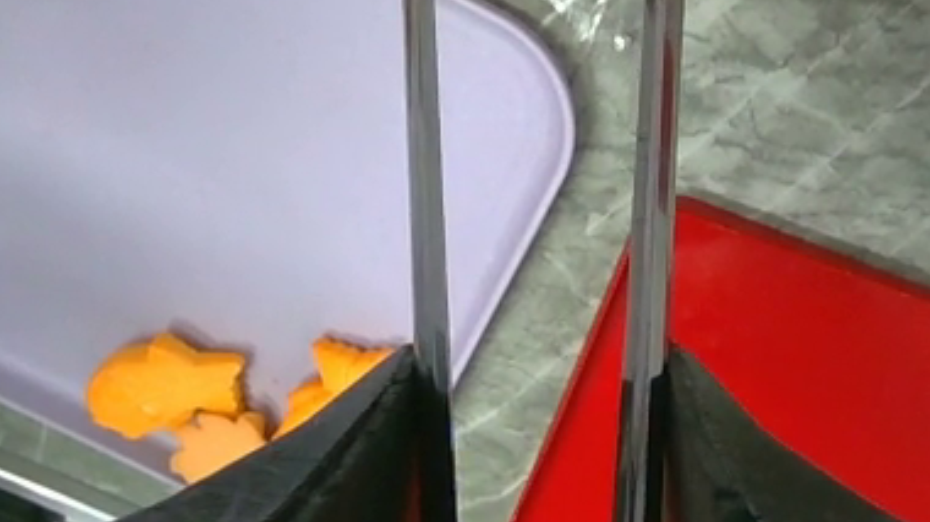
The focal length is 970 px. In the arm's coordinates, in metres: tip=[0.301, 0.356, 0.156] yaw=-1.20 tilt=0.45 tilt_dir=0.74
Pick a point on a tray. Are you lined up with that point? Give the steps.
Tray: pixel (152, 133)
Spot straight below the gripper: (649, 100)
Gap right in the picture ≈ -0.155 m
Gap up in the picture ≈ -0.017 m
Picture right, in the arm's axes = (cos(yaw), sin(yaw)) = (cos(-1.20), sin(-1.20)) = (0.362, -0.932)
Picture up, in the arm's axes = (-sin(yaw), cos(yaw)) = (0.932, 0.362)
Move = gap right * picture right + gap up * picture up = -0.155 * (0.362, -0.932) + (-0.017) * (0.932, 0.362) = (-0.072, 0.138) m
Target = tip + move = (0.301, 0.356) + (-0.072, 0.138) = (0.229, 0.494) m
Length of the move = sqrt((-0.072)^2 + 0.138^2) = 0.156 m
Lined up (within 0.02 m)? 0.156 >= 0.02, so no
